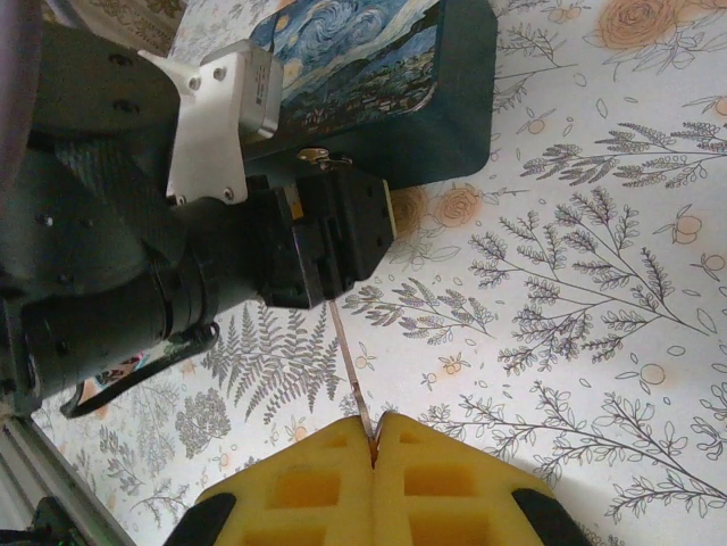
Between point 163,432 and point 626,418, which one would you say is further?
point 163,432

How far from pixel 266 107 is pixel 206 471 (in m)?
0.28

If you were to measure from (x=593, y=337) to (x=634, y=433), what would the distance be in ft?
0.15

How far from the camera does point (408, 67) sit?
0.23 meters

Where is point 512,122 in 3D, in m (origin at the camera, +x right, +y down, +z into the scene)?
(0.089, -0.092, 0.270)

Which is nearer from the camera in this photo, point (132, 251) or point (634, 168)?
point (132, 251)

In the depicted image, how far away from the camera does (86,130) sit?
105mm

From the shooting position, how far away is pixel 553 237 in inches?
9.26

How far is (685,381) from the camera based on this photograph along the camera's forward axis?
0.18 metres

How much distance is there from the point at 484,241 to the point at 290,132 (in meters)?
0.14

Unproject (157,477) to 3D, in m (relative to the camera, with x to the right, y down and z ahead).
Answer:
(-0.181, 0.177, 0.380)

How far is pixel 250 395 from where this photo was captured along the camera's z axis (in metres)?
0.34

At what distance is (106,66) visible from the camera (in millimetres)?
125

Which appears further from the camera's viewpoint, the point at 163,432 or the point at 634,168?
the point at 163,432

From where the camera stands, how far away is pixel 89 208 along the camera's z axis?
115mm

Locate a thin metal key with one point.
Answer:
(359, 400)

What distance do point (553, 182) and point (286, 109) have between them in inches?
6.62

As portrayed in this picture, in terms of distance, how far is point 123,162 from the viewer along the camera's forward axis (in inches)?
4.38
